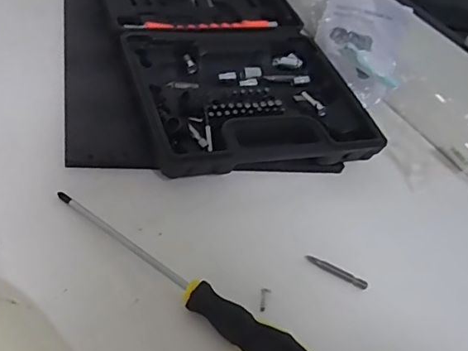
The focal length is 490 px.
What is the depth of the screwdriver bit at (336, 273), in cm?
37.0
